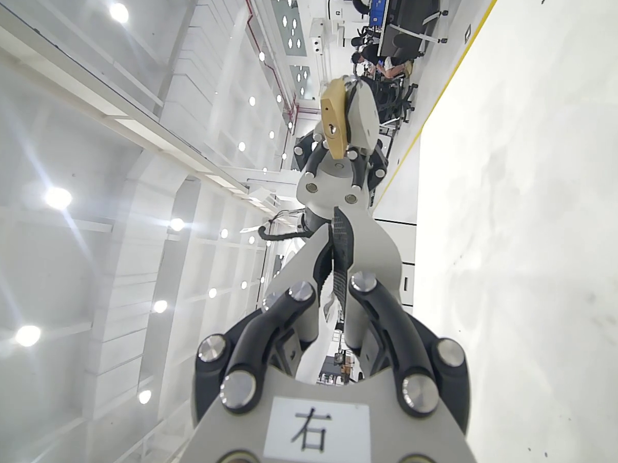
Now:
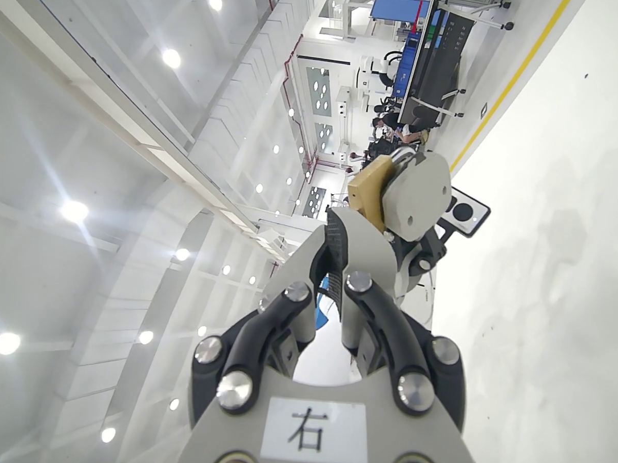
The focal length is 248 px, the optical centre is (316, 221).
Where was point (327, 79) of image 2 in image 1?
[296, 11]
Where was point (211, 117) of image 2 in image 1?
[175, 73]
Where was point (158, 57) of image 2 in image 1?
[105, 13]
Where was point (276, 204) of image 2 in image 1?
[263, 161]
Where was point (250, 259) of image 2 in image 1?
[246, 220]
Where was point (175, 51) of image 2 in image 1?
[122, 3]
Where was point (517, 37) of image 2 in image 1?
out of view
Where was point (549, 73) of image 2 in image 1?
out of view
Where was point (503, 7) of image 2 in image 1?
out of view
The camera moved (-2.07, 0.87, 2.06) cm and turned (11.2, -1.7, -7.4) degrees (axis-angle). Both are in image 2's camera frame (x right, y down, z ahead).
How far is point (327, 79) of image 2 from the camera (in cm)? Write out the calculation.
In image 1: (296, 11)
Lens distortion: too large to triangulate
Depth by eye ~ 623.0 cm
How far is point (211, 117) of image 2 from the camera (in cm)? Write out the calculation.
In image 1: (175, 73)
Lens distortion: small
Corrected for the turn = (175, 73) rotated by (-11.2, 1.7, 7.4) degrees = (212, 120)
Parallax in y = 120 - 117 = 3 px, too small to triangulate
Depth by eye ~ 458.3 cm
